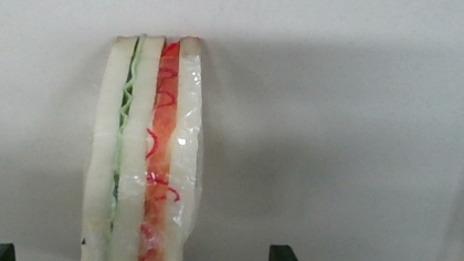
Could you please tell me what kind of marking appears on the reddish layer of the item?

Curved, squiggly red lines

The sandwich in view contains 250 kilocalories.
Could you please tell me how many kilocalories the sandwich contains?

The sandwich contains 250 kilocalories.

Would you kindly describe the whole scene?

A sandwich with pale bread and green and reddish layers sits on a plain whitish surface, with a shiny clear covering visible on its side. Soft shadows fall across the surface, and small dark tips, likely the gripper's fingers, show at the bottom edge.

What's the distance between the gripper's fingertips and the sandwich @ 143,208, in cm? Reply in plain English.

The sandwich @ 143,208 is 1.9 centimeters away.

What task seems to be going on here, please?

A gripper seems to be getting into position to pick up the sandwich.

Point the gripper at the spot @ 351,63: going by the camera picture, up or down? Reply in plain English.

Up, in the camera frame.

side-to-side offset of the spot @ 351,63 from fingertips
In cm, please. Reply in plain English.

I'd say 10.9 centimeters to the right.

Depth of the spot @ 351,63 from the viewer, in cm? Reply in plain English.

That's 23.6 centimeters.

